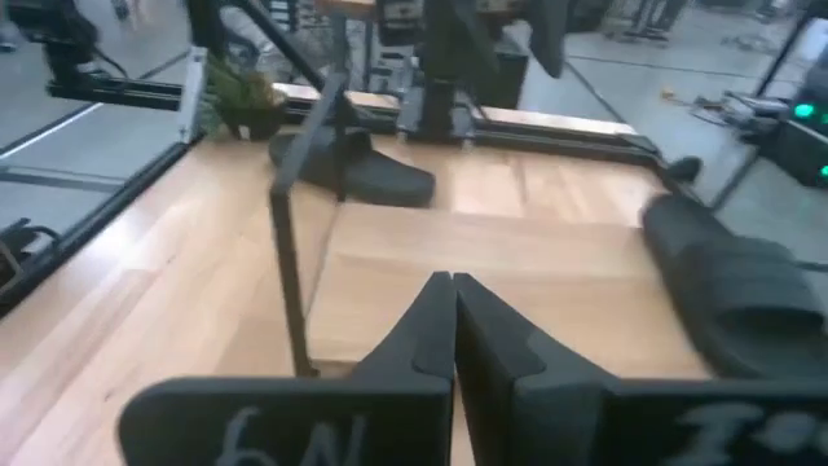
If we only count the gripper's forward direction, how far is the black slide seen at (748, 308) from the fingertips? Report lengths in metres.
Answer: about 0.168 metres
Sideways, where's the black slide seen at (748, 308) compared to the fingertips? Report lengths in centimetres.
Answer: right: 23.7 centimetres
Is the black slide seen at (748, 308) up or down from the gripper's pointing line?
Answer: down
